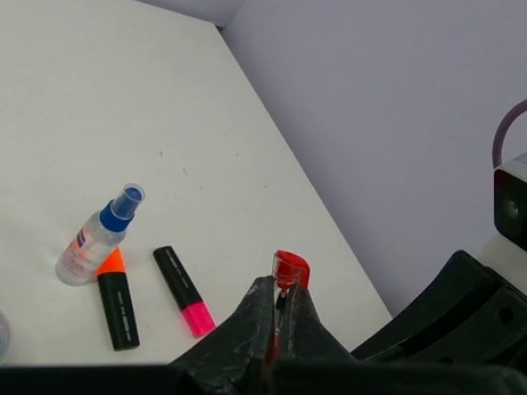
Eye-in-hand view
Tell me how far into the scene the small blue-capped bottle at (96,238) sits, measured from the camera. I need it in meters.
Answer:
0.356 meters
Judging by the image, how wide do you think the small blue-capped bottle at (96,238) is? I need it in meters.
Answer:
0.032 meters
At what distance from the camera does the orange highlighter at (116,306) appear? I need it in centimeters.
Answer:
40.7 centimeters
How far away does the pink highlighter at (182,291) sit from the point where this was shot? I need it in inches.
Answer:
18.4 inches
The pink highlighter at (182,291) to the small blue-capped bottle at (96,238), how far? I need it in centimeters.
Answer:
12.9 centimeters
